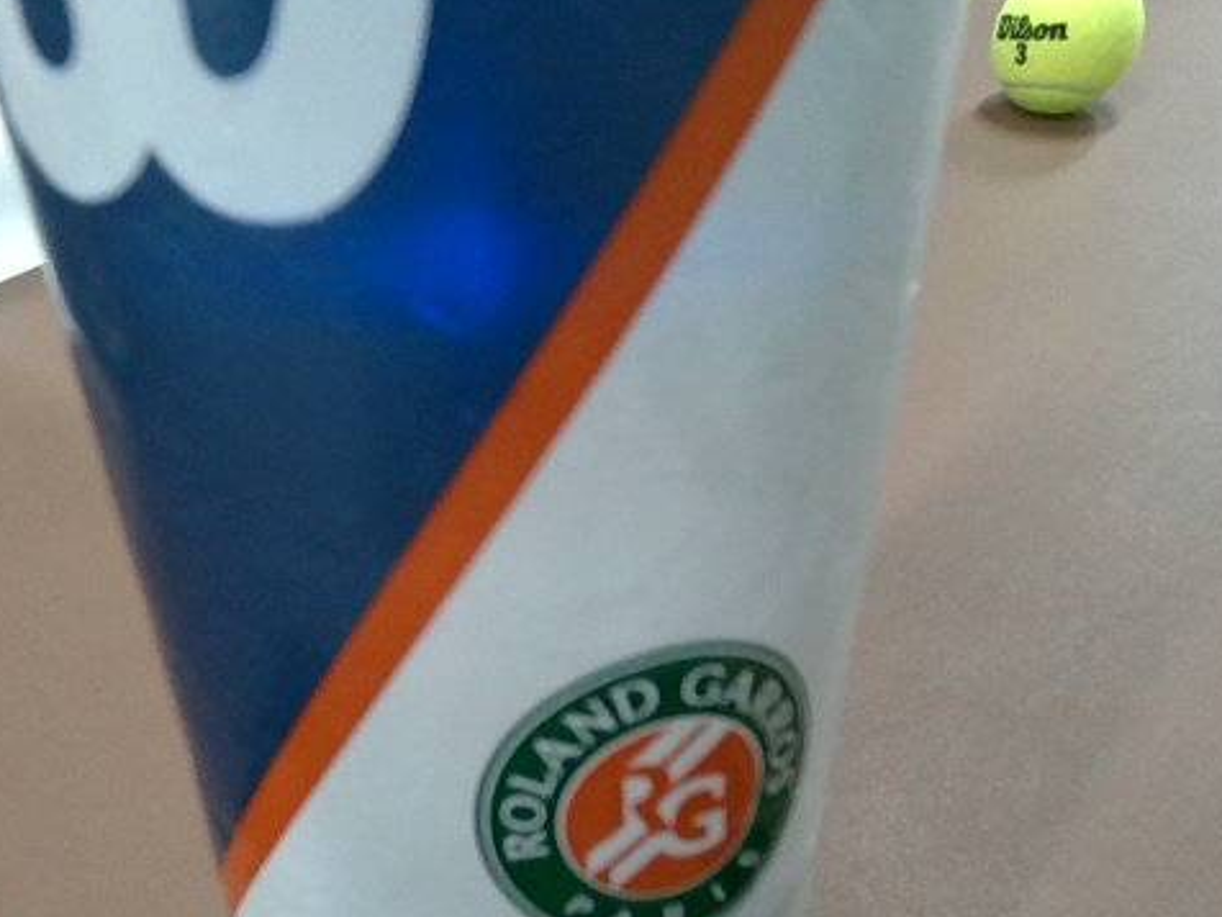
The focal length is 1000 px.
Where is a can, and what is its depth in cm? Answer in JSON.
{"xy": [486, 299], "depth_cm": 5.8}
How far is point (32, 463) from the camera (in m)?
0.333
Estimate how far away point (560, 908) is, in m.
0.082
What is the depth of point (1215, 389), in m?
0.331
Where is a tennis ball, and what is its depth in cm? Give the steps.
Location: (1069, 29)
Edge pixels: (992, 46), (1138, 46)
Size in pixels = 1138 − 992 = 146 px
Actual size ≈ 6.8 cm
Depth = focal length × actual size ÷ size in pixels = 1000 × 6.8 ÷ 146 = 46.6 cm
